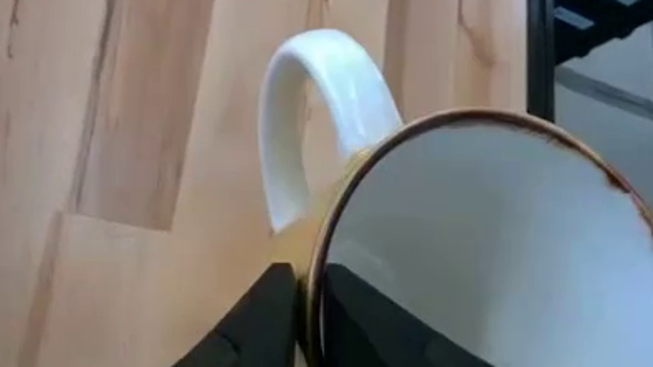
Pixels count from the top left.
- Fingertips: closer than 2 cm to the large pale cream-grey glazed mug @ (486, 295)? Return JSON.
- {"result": false}
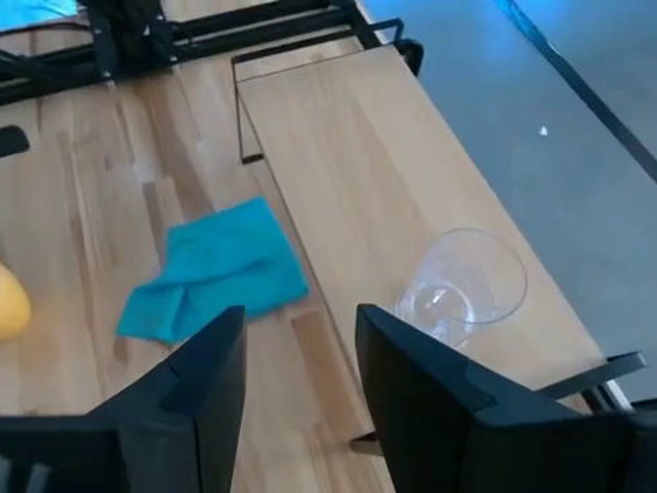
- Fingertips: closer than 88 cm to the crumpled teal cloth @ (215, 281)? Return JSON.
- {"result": true}
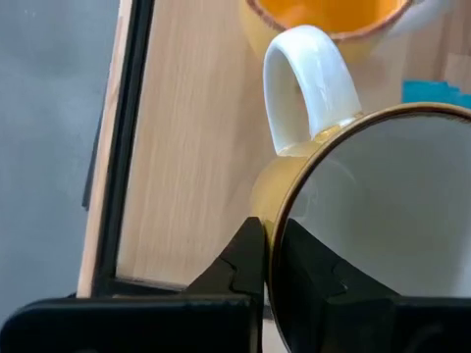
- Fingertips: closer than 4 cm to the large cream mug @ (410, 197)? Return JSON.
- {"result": false}
